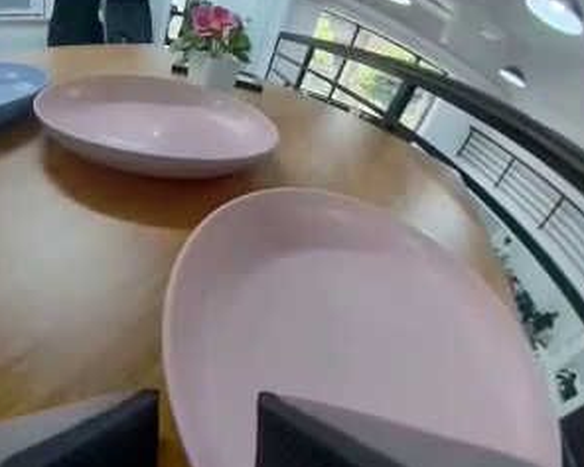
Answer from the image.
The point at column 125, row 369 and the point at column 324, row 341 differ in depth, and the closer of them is the point at column 125, row 369.
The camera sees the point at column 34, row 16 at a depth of one thousand two hundred thirty-nine millimetres.
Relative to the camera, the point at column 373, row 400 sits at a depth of one hundred thirty-seven millimetres.
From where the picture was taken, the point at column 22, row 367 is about eighty-one millimetres away.
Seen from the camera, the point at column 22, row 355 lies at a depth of eighty-four millimetres.
